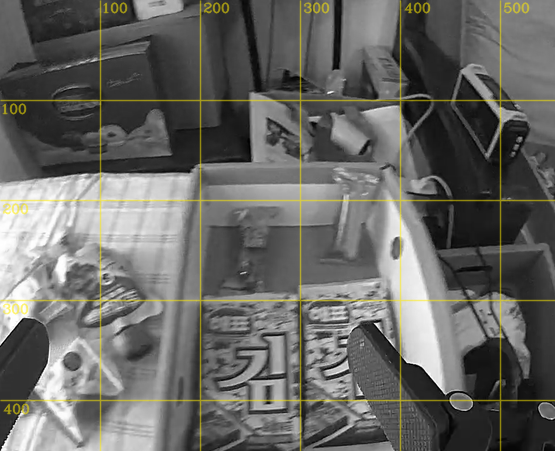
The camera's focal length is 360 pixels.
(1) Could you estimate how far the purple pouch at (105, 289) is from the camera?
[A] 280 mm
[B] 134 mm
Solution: A
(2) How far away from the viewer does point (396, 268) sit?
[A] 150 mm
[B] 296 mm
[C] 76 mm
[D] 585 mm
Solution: B
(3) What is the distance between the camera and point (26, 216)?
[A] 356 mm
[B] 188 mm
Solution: A
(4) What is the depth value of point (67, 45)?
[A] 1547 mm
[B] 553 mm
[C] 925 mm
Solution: B
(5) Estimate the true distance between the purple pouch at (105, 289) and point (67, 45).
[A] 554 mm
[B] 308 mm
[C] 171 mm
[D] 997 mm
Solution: A
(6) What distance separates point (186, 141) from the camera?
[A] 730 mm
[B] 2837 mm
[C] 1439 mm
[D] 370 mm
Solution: A
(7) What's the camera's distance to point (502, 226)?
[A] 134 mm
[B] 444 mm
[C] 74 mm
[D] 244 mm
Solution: B
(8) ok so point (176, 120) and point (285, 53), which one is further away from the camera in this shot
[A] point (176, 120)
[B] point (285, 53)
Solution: B
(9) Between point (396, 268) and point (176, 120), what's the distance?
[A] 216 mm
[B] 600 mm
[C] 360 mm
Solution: B
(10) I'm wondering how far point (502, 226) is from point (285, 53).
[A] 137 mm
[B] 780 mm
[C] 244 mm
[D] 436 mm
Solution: B
